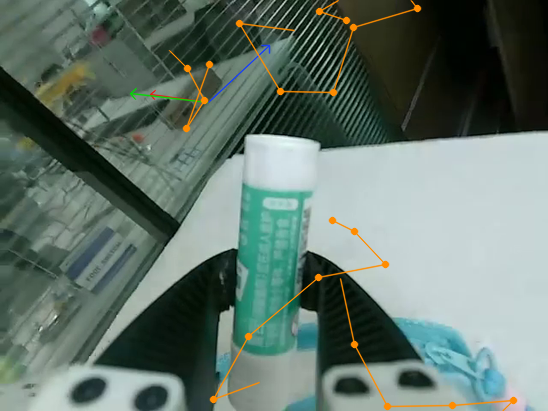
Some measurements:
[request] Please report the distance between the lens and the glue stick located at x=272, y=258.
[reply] 12.4 cm.
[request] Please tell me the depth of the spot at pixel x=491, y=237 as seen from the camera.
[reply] 37.7 cm.
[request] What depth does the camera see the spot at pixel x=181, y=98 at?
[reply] 80.5 cm.
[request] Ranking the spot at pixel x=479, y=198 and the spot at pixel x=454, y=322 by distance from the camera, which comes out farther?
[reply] The spot at pixel x=479, y=198.
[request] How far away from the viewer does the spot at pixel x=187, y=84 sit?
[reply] 81.6 cm.
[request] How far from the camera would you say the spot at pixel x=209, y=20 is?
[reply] 84.0 cm.
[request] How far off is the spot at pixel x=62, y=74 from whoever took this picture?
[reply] 65.4 cm.
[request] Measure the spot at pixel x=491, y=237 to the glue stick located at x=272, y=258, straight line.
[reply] 32.7 cm.
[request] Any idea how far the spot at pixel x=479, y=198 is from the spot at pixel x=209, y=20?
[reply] 68.8 cm.
